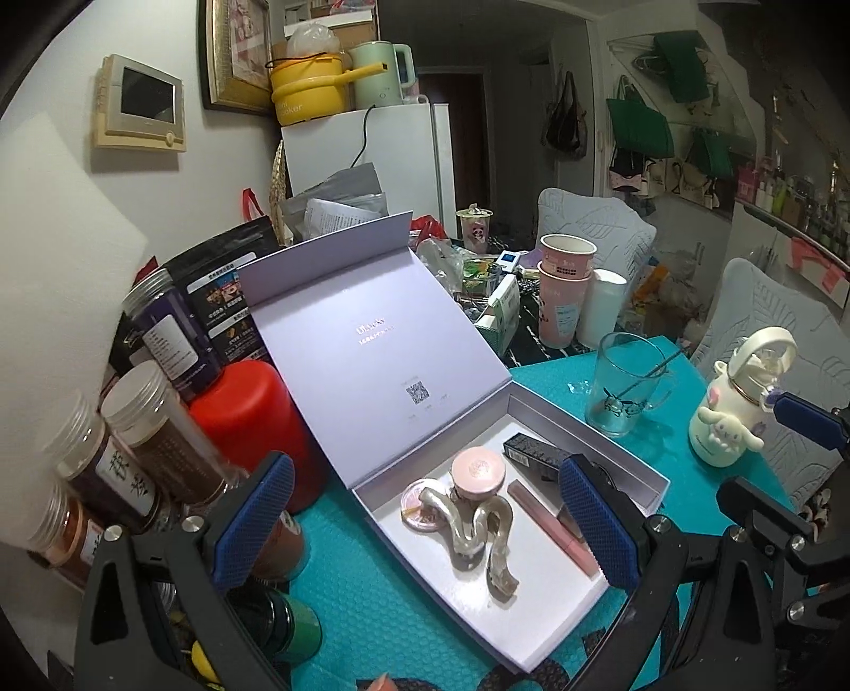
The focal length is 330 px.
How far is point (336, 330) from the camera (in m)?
0.340
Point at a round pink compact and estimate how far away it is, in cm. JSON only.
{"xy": [476, 469], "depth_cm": 28.4}
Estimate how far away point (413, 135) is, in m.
0.814
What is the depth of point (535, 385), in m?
0.435
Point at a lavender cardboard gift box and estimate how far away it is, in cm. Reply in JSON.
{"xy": [391, 375], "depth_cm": 33.4}
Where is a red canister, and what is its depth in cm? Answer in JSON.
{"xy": [249, 416], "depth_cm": 24.2}
